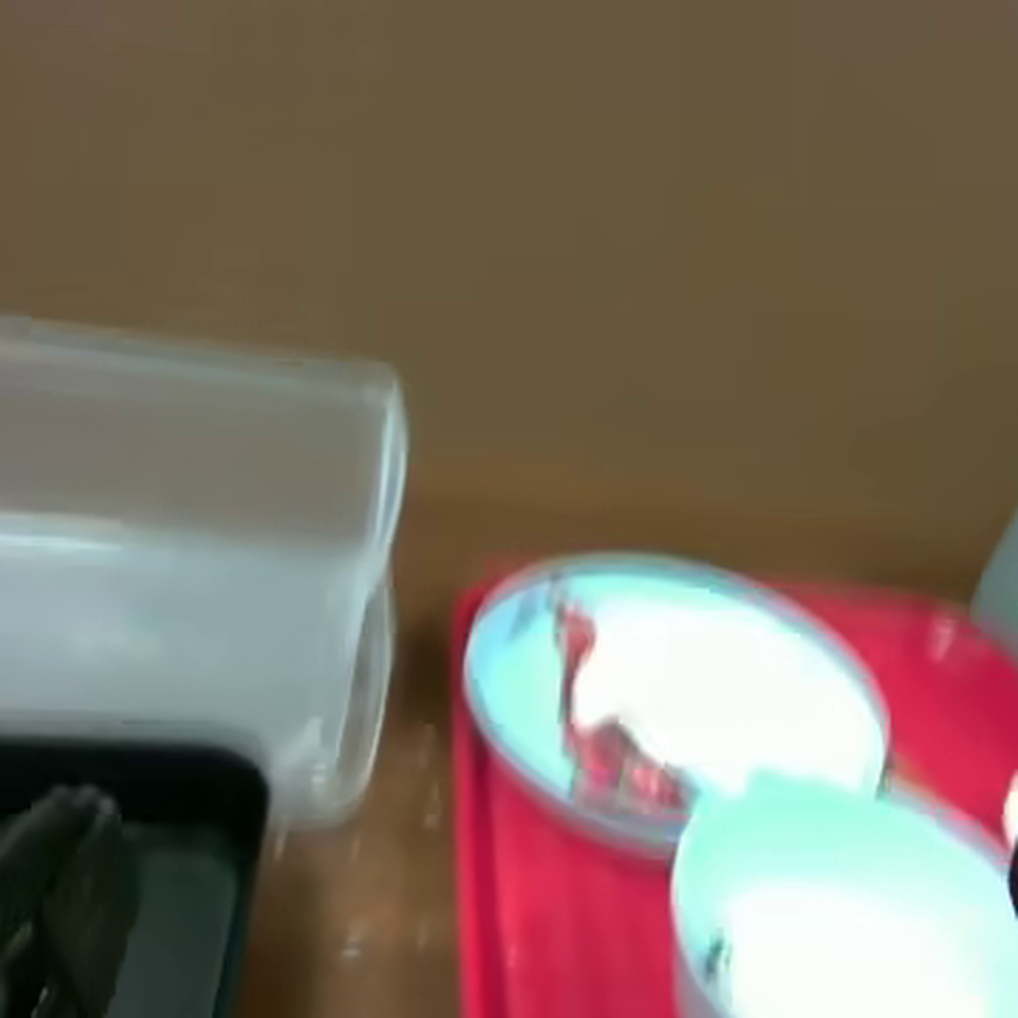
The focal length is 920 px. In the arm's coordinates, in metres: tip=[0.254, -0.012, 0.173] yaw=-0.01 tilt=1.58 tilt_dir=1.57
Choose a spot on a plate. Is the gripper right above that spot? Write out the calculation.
Plate: pixel (665, 694)
Going straight down, the gripper lands: below the image
Offset right in the image ≈ 0.074 m
Offset up in the image ≈ 0.275 m
Image right, in the arm's axes = (cos(yaw), sin(yaw)) = (cos(-0.01), sin(-0.01)) = (1.000, -0.010)
Image up, in the arm's axes = (-sin(yaw), cos(yaw)) = (0.010, 1.000)
Move = offset right × image right + offset up × image up = 0.074 × (1.000, -0.010) + 0.275 × (0.010, 1.000) = (0.077, 0.274) m
Target = tip + move = (0.254, -0.012) + (0.077, 0.274) = (0.331, 0.262) m
Distance to move = √(0.077² + 0.274²) = 0.285 m
Lined up (within 0.02 m)? 0.285 ≥ 0.02, so no
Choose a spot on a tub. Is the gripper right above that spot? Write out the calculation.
Tub: pixel (38, 538)
Going straight down, the gripper lands: below the image
Offset right in the image ≈ -0.236 m
Offset up in the image ≈ 0.325 m
Image right, in the arm's axes = (cos(yaw), sin(yaw)) = (cos(-0.01), sin(-0.01)) = (1.000, -0.010)
Image up, in the arm's axes = (-sin(yaw), cos(yaw)) = (0.010, 1.000)
Move = offset right × image right + offset up × image up = -0.236 × (1.000, -0.010) + 0.325 × (0.010, 1.000) = (-0.233, 0.327) m
Target = tip + move = (0.254, -0.012) + (-0.233, 0.327) = (0.021, 0.315) m
Distance to move = √((-0.233)² + 0.327²) = 0.402 m
Lined up (within 0.02 m)? 0.402 ≥ 0.02, so no
